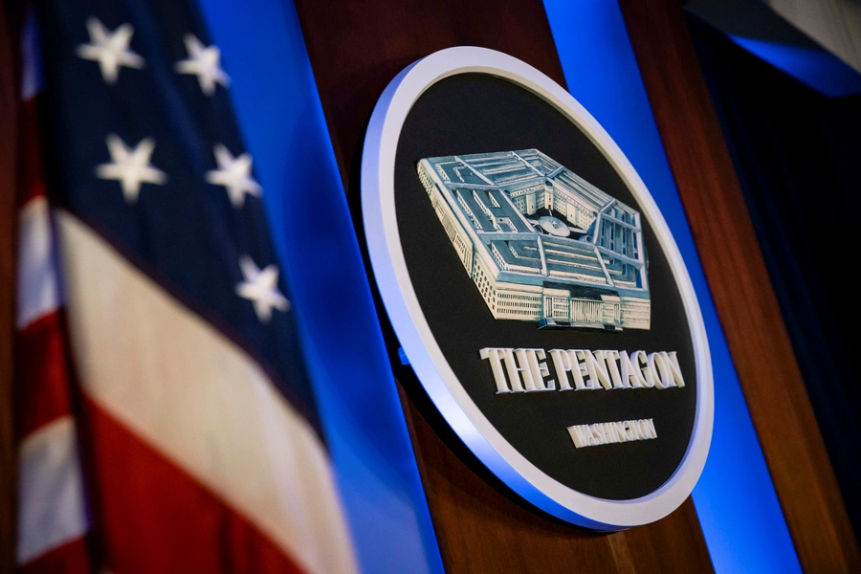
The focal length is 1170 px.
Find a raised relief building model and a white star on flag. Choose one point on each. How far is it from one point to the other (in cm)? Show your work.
Raised relief building model: at (540, 239), depth ≈ 153.0 cm
White star on flag: at (130, 166), depth ≈ 116.4 cm
Difference across the image ≈ 44.8 cm
Depth difference = 153.0 - 116.4 = 36.6 cm
Distance = √(difference across the image² + depth difference²) = √(44.8² + 36.6²) = 57.8 cm
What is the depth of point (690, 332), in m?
1.743
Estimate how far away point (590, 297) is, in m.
1.566
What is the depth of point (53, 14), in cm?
115.4
